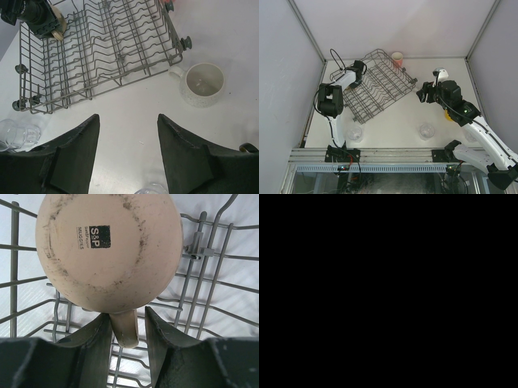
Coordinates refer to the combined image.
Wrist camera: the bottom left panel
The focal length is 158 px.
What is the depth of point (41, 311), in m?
0.196
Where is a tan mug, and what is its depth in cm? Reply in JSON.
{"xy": [109, 246], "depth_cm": 8.4}
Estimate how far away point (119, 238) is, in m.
0.083
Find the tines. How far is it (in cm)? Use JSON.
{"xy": [213, 280], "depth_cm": 17.3}
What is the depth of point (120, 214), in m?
0.080
